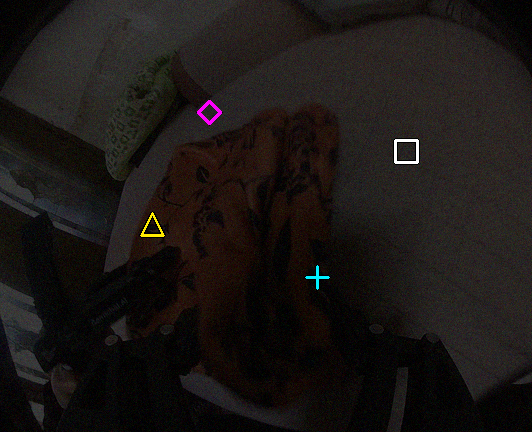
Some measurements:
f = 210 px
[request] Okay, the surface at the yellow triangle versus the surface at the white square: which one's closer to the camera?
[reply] surface at the white square
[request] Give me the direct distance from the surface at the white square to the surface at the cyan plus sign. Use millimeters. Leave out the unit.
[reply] 122
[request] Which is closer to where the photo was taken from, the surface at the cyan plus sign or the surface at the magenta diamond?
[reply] surface at the cyan plus sign
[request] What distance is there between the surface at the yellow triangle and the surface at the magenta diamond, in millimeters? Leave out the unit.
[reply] 358
